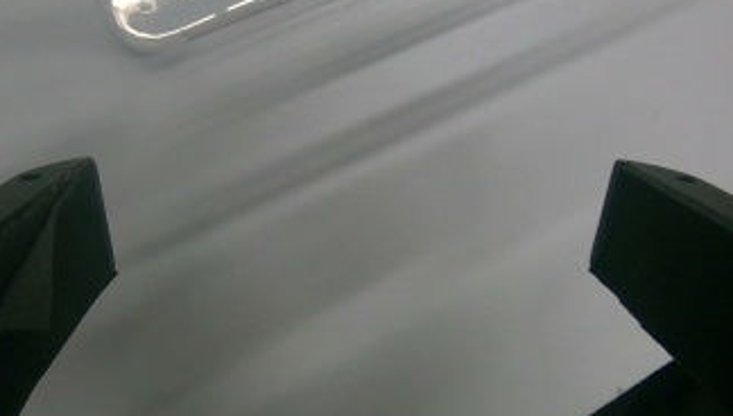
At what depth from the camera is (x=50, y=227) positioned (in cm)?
6.6

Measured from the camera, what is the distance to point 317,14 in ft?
0.397

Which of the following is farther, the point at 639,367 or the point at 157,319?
the point at 639,367

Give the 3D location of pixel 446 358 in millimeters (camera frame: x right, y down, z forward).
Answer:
(21, 39, 130)

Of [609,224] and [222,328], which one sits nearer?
[609,224]

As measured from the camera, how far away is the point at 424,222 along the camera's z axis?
12.9cm

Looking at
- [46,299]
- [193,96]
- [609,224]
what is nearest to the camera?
[46,299]

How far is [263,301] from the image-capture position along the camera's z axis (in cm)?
11.7

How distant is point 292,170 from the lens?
0.119 metres

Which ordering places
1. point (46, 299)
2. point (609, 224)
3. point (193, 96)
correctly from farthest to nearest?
point (193, 96) > point (609, 224) > point (46, 299)

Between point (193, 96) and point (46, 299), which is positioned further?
point (193, 96)

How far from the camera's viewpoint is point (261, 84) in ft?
0.383

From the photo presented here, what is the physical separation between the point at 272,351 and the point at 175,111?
0.203 feet

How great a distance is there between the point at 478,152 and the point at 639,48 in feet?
0.198

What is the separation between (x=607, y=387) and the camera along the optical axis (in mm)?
144

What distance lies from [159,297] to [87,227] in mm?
38

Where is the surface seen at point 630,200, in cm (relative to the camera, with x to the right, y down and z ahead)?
(4.5, -0.1, 8.7)

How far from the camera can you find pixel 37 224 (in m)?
0.063

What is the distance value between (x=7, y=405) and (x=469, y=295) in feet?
0.339

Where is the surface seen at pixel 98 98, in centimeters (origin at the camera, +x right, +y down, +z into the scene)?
(-6.1, -2.5, 10.6)

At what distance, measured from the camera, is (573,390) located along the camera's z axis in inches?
5.55

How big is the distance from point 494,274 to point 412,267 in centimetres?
2.3

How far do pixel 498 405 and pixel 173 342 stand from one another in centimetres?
8.7
